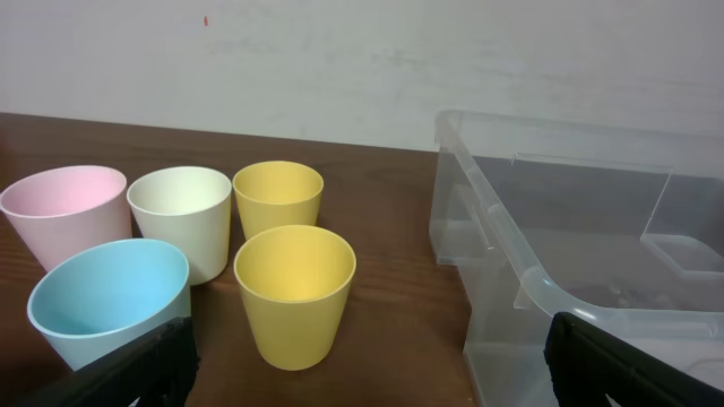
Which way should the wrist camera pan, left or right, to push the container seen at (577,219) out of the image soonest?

left

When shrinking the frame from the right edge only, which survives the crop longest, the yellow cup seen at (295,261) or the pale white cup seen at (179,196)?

the pale white cup

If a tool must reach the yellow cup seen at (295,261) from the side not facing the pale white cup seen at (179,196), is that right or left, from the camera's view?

right

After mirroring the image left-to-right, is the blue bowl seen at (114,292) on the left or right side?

right

